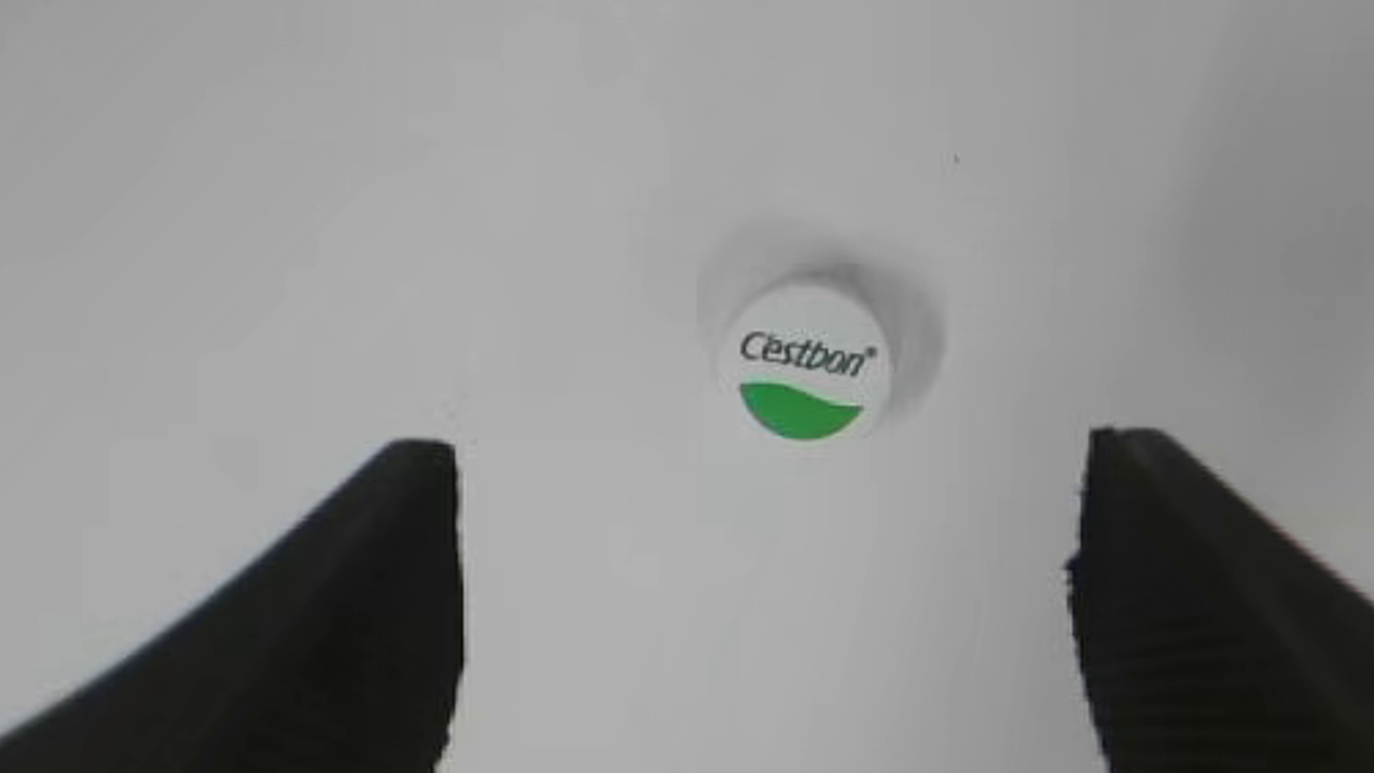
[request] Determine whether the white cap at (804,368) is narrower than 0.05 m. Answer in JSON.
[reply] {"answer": true}
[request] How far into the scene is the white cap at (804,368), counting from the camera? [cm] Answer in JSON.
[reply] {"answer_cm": 22.0}
